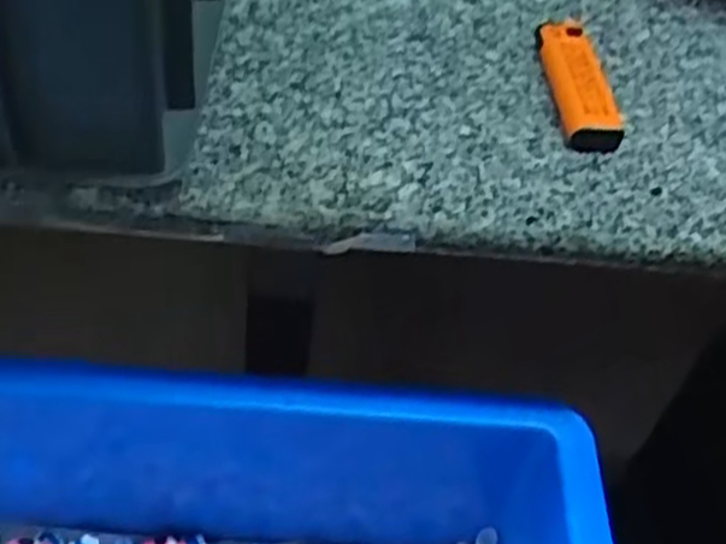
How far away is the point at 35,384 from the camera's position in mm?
404

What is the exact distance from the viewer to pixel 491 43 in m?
0.433

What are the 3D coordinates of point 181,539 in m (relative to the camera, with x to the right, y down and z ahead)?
(-0.099, 0.146, 0.488)

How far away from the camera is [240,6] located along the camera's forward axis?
0.430m

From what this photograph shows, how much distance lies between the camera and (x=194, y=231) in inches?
14.27

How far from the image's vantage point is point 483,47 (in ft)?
1.415

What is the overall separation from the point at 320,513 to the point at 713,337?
269 mm

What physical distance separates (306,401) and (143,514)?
15.1 cm

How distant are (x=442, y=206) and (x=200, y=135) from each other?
0.102m

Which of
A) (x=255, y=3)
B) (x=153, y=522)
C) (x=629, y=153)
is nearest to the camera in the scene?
(x=629, y=153)

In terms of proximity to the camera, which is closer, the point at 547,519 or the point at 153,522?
the point at 547,519

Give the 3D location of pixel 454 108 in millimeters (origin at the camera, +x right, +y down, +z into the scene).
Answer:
(40, -72, 399)

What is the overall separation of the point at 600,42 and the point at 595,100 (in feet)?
0.223

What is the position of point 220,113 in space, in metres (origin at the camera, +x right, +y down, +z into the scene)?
(-0.060, -0.067, 0.379)

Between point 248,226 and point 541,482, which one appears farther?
point 541,482

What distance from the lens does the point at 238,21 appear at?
421mm

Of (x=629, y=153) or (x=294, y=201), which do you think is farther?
(x=629, y=153)

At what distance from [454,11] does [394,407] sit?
19.7 centimetres

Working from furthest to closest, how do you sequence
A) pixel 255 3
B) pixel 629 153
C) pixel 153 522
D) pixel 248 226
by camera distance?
pixel 153 522 > pixel 255 3 > pixel 629 153 > pixel 248 226

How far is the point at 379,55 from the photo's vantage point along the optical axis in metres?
0.418

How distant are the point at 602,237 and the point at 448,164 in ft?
0.225

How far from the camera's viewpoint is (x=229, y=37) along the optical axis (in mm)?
412

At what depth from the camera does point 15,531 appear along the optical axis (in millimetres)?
487
